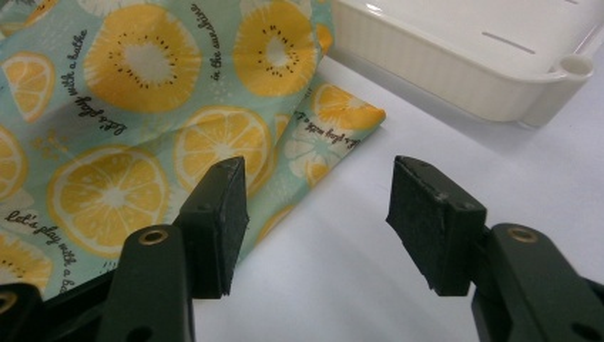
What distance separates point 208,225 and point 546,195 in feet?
0.54

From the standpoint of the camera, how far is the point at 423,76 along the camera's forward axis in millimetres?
186

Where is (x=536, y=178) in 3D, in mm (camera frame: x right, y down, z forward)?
(120, 4, 157)

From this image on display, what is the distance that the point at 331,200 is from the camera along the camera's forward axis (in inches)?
6.52

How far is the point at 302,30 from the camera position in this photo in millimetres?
176

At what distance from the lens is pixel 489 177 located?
0.16 meters

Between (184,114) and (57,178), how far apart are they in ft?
0.22

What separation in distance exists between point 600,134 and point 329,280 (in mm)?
165

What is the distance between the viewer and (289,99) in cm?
17.2

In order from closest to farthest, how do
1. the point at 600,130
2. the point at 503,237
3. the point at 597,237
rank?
the point at 503,237 → the point at 597,237 → the point at 600,130

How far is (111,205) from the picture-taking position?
0.16 meters

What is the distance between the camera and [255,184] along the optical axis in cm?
16.4

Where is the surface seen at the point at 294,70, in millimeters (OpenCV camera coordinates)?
(-4, -57, 176)

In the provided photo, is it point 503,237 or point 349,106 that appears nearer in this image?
point 503,237

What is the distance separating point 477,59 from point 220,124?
13.8 centimetres

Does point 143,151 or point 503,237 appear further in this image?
point 143,151

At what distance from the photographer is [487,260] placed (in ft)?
0.23

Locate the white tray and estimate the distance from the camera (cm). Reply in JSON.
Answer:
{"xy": [457, 73], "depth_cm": 16.8}
